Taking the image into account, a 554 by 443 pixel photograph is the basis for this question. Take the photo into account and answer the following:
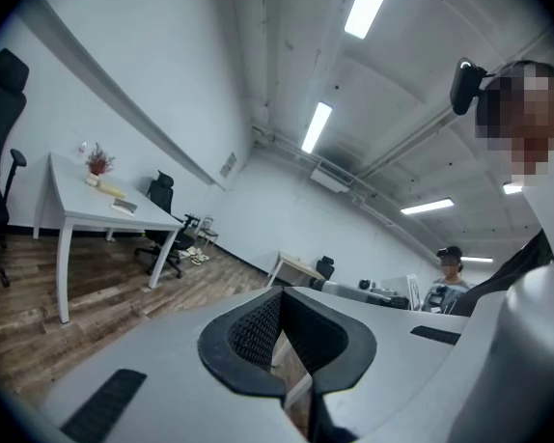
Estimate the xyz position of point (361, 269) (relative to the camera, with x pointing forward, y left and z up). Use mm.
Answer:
(3752, -2411, -1402)

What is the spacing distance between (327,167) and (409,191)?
2310 mm

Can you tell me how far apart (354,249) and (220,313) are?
4401mm

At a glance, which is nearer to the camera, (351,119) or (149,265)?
(149,265)

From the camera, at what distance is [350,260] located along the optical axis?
377.2cm

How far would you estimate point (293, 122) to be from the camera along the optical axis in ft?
8.783

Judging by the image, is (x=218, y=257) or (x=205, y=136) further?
(x=218, y=257)

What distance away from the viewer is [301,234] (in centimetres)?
380.0

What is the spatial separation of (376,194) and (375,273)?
246.4 centimetres

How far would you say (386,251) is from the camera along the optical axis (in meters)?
3.818

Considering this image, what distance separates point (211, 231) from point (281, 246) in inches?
69.06

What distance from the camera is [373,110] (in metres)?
1.670

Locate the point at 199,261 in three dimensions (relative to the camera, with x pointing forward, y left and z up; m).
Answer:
(2.414, 1.391, -0.716)

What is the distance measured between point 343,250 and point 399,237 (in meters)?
2.111

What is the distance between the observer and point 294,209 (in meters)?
3.847

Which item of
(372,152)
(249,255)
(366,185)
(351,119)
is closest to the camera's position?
(351,119)

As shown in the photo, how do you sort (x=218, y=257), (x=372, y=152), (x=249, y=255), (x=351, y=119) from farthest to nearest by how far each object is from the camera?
(x=249, y=255), (x=218, y=257), (x=372, y=152), (x=351, y=119)

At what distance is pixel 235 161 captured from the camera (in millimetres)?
3333

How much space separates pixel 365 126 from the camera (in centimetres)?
204.4

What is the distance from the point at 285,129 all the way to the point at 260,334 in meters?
3.684

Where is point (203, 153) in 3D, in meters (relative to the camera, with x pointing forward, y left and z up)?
(2.159, 1.237, 1.122)

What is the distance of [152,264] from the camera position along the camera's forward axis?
54.63 inches
